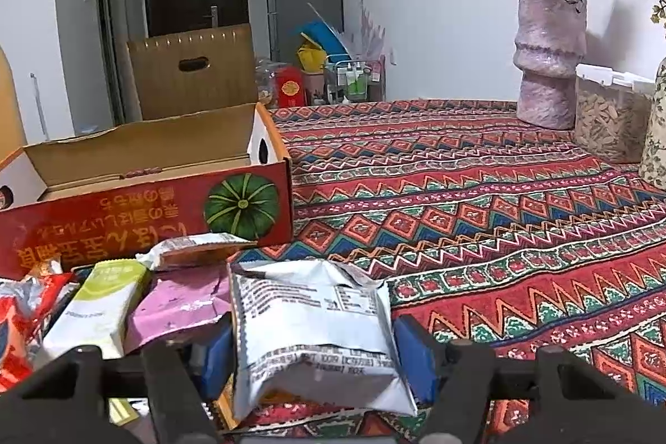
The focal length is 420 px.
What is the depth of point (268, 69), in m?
1.916
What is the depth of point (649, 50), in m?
0.475
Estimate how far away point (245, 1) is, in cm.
425.9
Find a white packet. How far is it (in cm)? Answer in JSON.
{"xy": [313, 334], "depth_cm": 11.2}
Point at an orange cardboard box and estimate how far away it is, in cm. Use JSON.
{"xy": [117, 191], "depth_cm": 28.1}
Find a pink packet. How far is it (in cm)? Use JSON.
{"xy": [195, 295], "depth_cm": 23.1}
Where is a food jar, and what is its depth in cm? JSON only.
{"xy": [613, 100], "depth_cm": 45.0}
